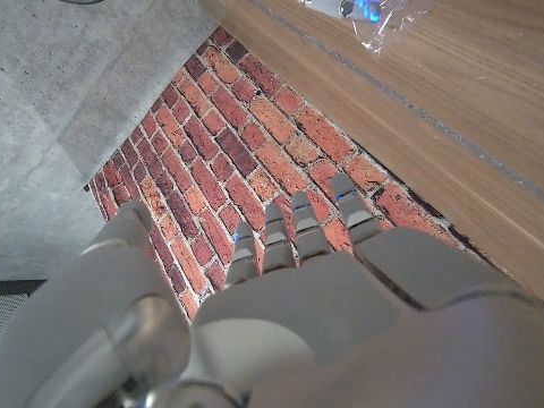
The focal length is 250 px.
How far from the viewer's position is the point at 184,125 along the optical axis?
2.989ft

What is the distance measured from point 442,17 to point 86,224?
4.931 feet

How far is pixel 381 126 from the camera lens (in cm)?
50.6

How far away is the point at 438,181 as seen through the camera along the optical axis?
1.629 feet

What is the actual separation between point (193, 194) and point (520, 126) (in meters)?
0.750

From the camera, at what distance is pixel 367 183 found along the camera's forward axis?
0.653m

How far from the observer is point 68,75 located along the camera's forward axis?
0.778 m

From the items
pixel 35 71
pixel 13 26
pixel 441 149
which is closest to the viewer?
pixel 441 149

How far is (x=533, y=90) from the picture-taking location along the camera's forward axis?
0.799ft

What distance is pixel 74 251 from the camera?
4.184 ft

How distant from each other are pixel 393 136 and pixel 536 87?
261mm

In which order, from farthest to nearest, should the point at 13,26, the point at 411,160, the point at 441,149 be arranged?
the point at 13,26, the point at 411,160, the point at 441,149

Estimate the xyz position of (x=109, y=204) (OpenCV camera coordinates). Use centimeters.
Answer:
(-68.8, 0.2, 98.1)

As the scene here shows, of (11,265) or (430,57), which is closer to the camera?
(430,57)

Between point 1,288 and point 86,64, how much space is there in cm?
113.3

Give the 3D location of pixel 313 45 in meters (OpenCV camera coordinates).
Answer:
(0.071, -0.266, 0.485)

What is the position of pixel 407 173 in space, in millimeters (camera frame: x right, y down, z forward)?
(277, -57, 574)

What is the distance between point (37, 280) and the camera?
123.4cm

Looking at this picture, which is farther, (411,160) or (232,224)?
(232,224)

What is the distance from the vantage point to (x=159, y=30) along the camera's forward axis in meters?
0.884

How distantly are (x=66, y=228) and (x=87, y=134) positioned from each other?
525 millimetres

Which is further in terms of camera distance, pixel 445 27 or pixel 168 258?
pixel 168 258

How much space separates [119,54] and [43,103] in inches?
11.88
